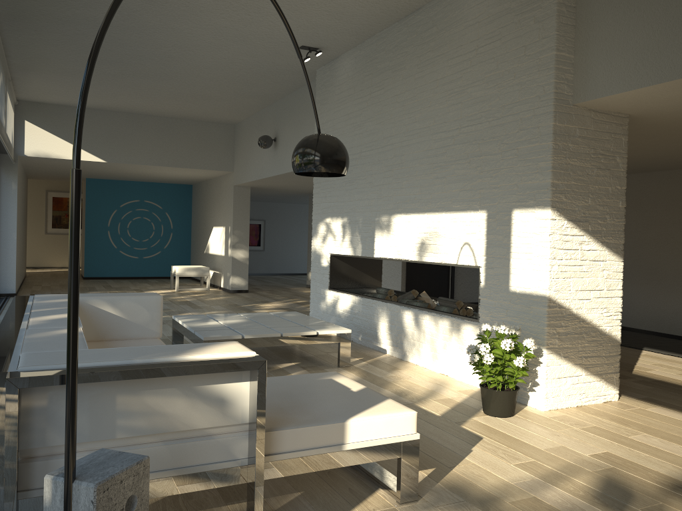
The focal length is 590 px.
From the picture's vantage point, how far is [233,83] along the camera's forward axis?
25.5 feet

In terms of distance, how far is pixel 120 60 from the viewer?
6.84 metres

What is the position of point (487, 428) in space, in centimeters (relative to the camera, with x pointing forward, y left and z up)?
(337, -84, -103)

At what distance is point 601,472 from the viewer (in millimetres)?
2762

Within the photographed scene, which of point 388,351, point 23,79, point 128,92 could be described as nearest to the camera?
point 388,351

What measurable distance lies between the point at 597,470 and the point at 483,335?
1.11m

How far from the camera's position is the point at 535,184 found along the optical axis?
3836 mm

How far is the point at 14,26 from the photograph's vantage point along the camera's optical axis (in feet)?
19.1

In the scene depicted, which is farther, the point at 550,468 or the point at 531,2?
the point at 531,2

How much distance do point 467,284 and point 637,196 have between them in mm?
3169

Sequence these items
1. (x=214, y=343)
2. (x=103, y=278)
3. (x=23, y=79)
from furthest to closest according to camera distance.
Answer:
(x=103, y=278), (x=23, y=79), (x=214, y=343)

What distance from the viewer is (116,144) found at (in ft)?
32.1

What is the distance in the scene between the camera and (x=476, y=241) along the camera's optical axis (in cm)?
435

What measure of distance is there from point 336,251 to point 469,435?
136 inches

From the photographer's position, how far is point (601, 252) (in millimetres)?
3920

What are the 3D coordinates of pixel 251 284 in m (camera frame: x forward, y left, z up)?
(12.74, 1.93, -0.79)

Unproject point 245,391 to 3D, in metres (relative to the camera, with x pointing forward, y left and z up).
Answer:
(2.06, 0.33, -0.50)

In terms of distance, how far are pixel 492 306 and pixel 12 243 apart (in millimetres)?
7933

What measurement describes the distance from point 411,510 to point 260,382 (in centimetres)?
86

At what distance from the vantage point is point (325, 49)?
6248 mm

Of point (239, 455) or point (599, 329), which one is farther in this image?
point (599, 329)

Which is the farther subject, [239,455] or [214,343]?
[214,343]

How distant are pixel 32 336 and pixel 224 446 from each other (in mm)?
884
